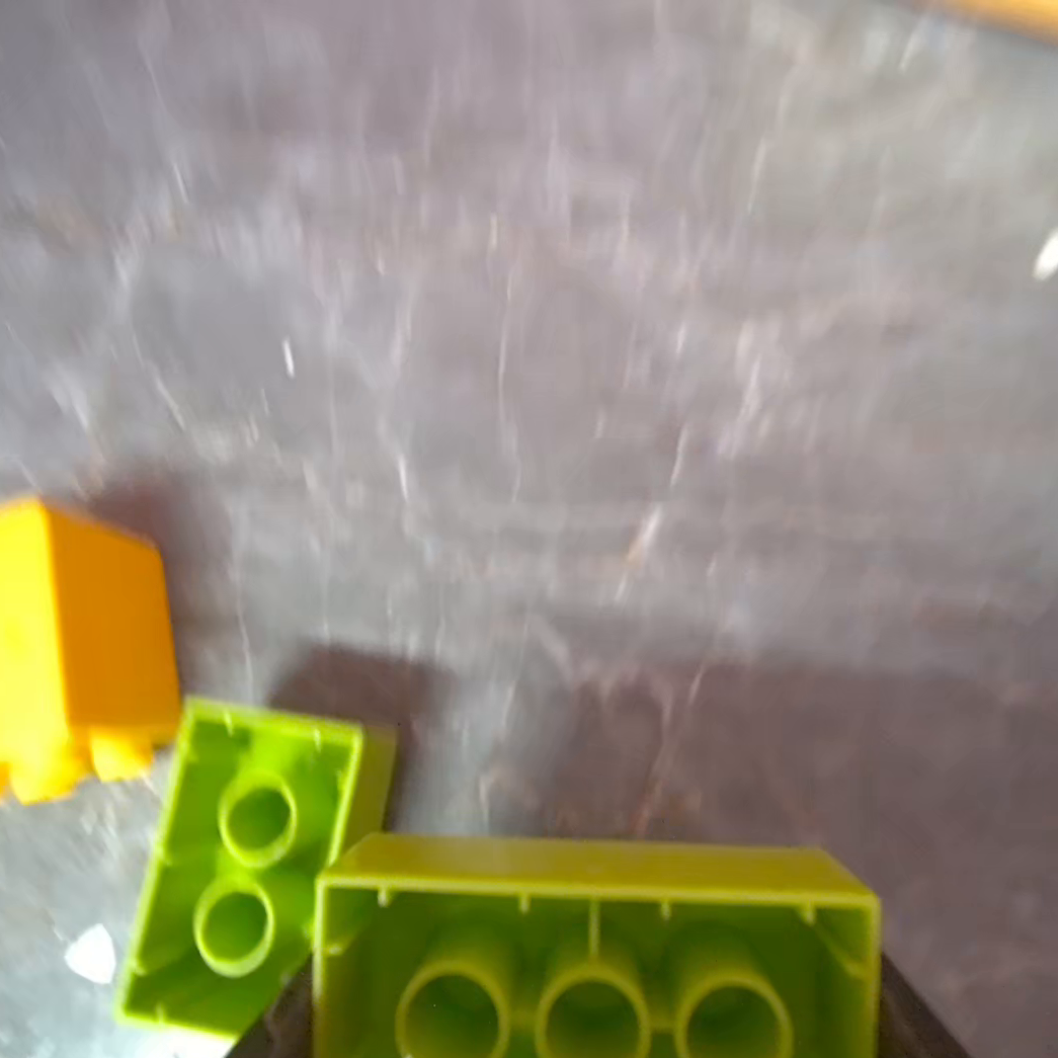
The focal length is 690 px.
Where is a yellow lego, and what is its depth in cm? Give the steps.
Location: (17, 609)
Endpoints: (4, 505), (34, 801)
Apparent size = sqrt((34 - 4)**2 + (801 - 505)**2) = 298 px
True size ~ 4.8 cm
Depth = focal length * true size / apparent size = 690 * 4.8 / 298 = 11.1 cm
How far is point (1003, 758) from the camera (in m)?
0.13
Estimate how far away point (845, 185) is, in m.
0.15
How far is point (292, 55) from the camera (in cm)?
17.1
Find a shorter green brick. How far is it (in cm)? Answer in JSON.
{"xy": [280, 782], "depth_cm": 11.7}
